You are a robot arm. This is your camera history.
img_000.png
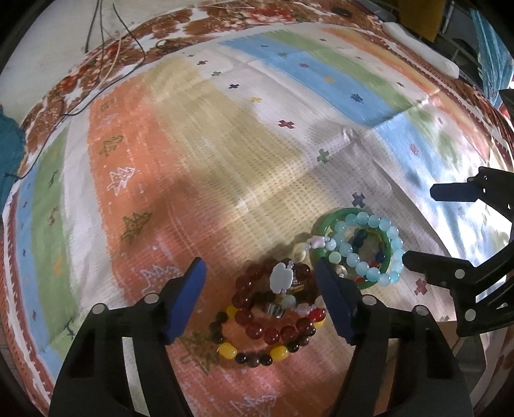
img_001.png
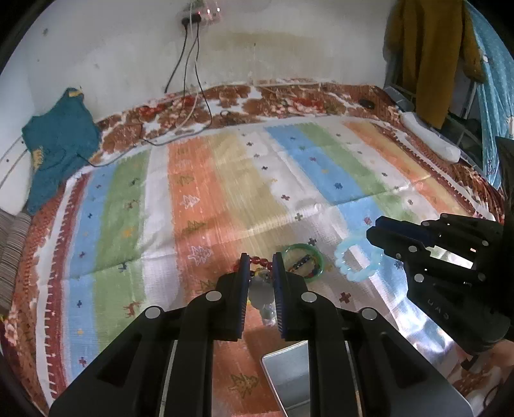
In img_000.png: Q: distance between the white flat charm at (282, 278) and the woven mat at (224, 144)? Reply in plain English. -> I get 14.2 centimetres.
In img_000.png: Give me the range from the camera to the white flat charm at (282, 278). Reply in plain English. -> 13.7 centimetres, roughly.
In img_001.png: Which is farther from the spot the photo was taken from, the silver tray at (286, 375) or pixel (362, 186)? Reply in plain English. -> The farther one is pixel (362, 186).
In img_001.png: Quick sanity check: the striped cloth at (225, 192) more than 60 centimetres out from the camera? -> Nope
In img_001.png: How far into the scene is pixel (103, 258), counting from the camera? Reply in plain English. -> Maybe 28.6 centimetres.
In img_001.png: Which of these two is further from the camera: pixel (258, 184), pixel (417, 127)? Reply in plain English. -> Pixel (417, 127), by depth.
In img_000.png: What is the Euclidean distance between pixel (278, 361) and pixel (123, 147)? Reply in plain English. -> Close to 28.7 centimetres.
